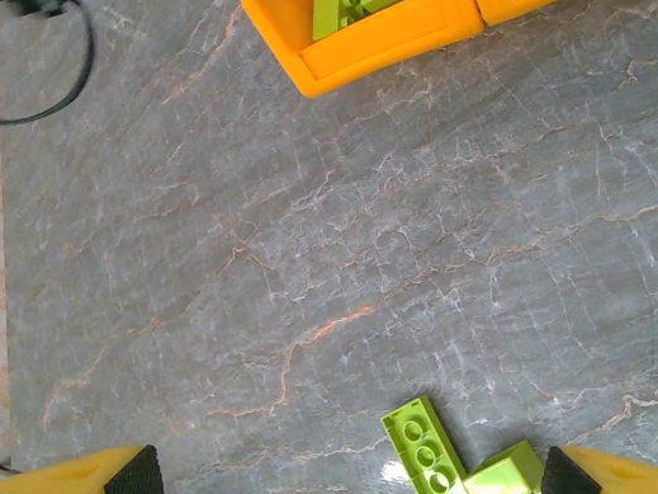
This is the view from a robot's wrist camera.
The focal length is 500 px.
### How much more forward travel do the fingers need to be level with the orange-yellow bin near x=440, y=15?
221 millimeters

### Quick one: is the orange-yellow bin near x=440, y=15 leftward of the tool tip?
no

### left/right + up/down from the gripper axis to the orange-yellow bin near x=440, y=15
right 47 millimeters; up 84 millimeters

